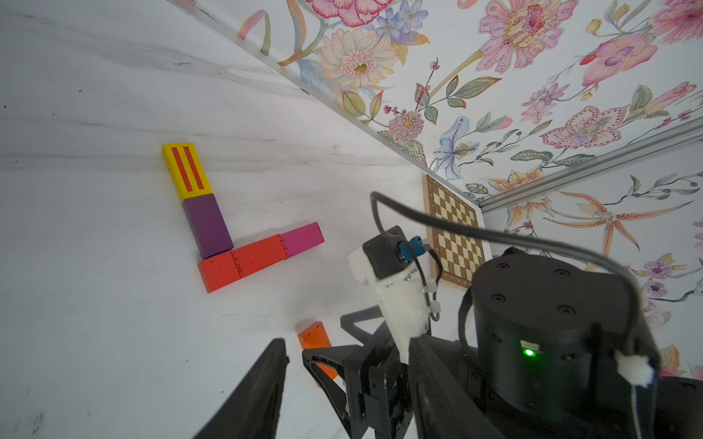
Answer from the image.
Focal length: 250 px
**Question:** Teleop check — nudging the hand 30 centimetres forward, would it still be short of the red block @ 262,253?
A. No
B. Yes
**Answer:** A

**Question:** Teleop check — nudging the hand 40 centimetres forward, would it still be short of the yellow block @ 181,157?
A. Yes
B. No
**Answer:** B

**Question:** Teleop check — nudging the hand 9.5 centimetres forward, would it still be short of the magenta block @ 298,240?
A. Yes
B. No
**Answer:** A

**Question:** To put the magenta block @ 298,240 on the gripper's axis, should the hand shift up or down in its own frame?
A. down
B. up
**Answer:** A

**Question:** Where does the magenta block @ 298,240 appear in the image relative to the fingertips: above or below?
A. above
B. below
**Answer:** A

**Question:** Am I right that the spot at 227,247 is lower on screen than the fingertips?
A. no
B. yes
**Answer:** A

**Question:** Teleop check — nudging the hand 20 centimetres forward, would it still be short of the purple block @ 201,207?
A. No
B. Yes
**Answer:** A

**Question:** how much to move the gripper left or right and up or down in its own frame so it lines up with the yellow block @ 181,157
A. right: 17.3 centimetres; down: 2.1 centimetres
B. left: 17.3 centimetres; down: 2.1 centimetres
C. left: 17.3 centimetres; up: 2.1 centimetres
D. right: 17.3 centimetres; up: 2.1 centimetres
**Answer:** C

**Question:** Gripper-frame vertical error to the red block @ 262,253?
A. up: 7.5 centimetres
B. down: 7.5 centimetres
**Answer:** B

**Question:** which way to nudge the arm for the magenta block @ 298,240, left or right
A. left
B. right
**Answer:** A

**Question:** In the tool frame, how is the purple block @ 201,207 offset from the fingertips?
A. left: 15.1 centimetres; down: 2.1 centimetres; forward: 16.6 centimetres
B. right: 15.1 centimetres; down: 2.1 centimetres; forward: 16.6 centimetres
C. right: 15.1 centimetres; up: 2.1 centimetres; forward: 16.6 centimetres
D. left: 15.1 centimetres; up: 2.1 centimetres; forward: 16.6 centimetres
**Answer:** A

